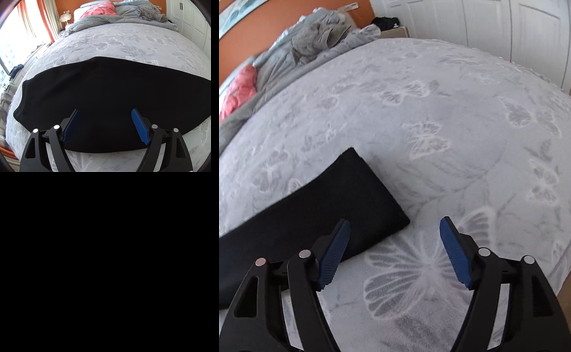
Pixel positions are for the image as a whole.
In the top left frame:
Input: Between the bed seen at <132, 43> and the crumpled grey duvet seen at <105, 18>, which is nearer the lens?
Output: The bed.
Input: Give an estimate of the distance between the bed seen at <132, 43> and the crumpled grey duvet seen at <105, 18>.
Output: 29.0 in.
Input: Find the distance between the surface at <153, 53> and the camera.
Output: 10.2 in.
Input: Compute the depth of the surface at <52, 88> in camera coordinates.
Output: 7.4 in.
Input: How far away from the viewer does the surface at <75, 118> sit?
Output: 3.8 in.
